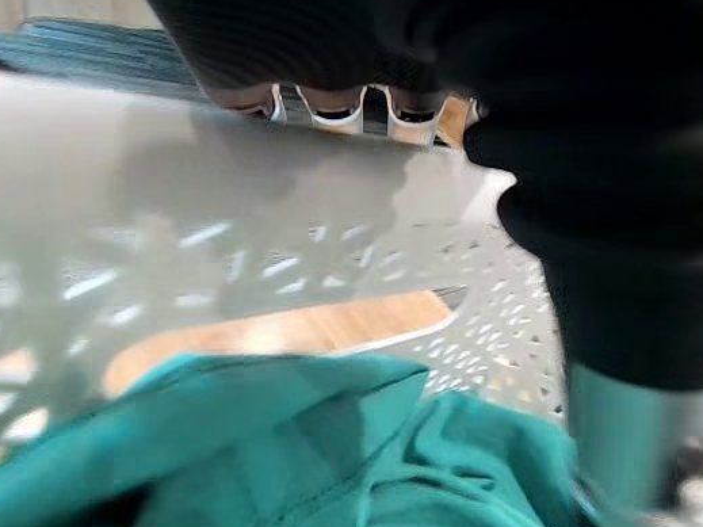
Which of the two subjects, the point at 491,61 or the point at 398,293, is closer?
the point at 491,61

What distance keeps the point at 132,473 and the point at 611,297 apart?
3.43 inches

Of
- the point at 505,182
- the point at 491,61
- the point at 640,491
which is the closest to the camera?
the point at 491,61

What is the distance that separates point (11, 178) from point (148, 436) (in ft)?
0.164

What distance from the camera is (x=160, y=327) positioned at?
9.0 cm

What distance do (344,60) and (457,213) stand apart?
0.198 feet

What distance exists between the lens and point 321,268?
0.103 m

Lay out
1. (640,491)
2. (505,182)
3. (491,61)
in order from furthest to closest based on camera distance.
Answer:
(505,182), (640,491), (491,61)

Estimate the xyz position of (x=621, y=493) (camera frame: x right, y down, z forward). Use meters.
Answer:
(0.048, 0.041, 0.072)

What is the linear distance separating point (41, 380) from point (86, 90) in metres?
0.052

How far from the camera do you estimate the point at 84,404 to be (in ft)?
0.285

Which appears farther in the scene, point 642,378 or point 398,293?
point 398,293

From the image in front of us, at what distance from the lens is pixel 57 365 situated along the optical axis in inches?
3.23

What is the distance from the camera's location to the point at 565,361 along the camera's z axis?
0.067 m

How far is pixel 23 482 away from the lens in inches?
2.89

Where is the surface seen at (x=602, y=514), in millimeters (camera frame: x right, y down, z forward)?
(47, 47, 77)

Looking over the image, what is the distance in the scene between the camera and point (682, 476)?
0.064 meters

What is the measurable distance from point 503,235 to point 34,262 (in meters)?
0.116

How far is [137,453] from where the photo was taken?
8.3 centimetres

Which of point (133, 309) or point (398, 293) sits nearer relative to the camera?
point (133, 309)

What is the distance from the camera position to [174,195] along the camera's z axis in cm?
7.7

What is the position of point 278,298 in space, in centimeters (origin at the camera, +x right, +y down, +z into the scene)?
(-1.7, 0.8, 10.1)
